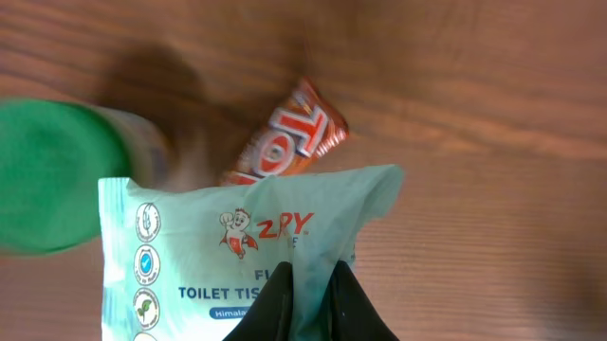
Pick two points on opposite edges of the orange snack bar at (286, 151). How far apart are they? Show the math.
True span ≈ 3.8 cm
Edges: (262, 129), (305, 168)
Apparent span = √((305 − 262)² + (168 − 129)²) = 58 px
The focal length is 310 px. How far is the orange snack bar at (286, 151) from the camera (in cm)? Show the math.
Depth = focal length × true span ÷ apparent span = 310 × 3.8 ÷ 58 = 20.3 cm
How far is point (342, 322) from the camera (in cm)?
6.0
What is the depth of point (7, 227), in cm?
12.7
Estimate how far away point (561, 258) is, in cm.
25.9
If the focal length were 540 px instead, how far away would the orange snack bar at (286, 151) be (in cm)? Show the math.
Depth = focal length × true span ÷ apparent span = 540 × 3.8 ÷ 58 = 35.4 cm
